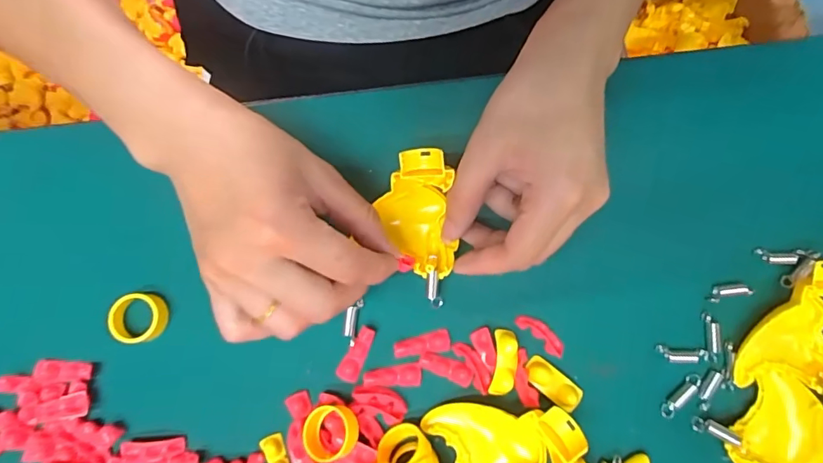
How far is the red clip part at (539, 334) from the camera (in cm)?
26.0
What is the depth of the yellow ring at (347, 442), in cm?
24.0
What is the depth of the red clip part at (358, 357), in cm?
25.5
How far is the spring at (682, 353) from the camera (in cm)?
26.0
